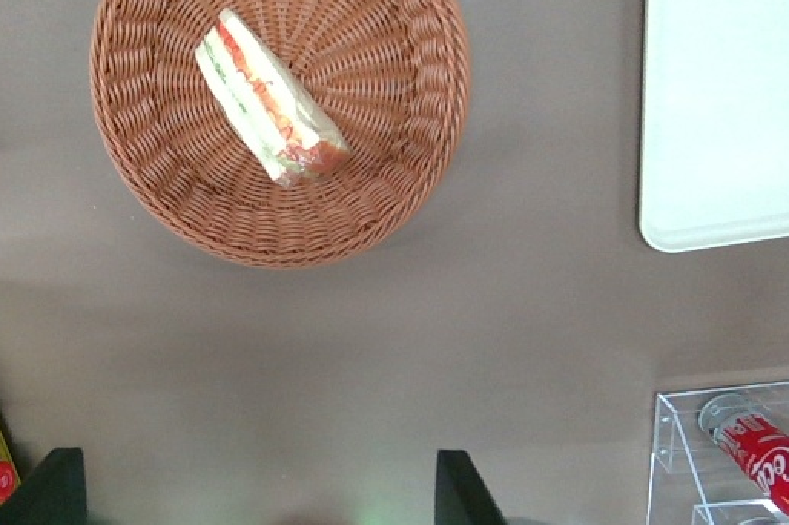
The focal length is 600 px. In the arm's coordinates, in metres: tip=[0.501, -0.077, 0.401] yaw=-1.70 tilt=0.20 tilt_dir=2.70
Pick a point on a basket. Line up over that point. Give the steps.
Basket: at (145, 152)
Going straight down, the gripper lands at: (318, 175)
Error right in the image ≈ -0.145 m
Error up in the image ≈ 0.024 m
Image right, in the arm's axes = (cos(yaw), sin(yaw)) = (cos(-1.70), sin(-1.70)) = (-0.129, -0.992)
Image up, in the arm's axes = (-sin(yaw), cos(yaw)) = (0.992, -0.129)
Move = error right × image right + error up × image up = -0.145 × (-0.129, -0.992) + 0.024 × (0.992, -0.129) = (0.043, 0.141) m
Goal = tip + move = (0.501, -0.077) + (0.043, 0.141) = (0.544, 0.064) m
Distance to move = √(0.043² + 0.141²) = 0.147 m
Already lined up (within 0.02 m)? 0.147 ≥ 0.02, so no
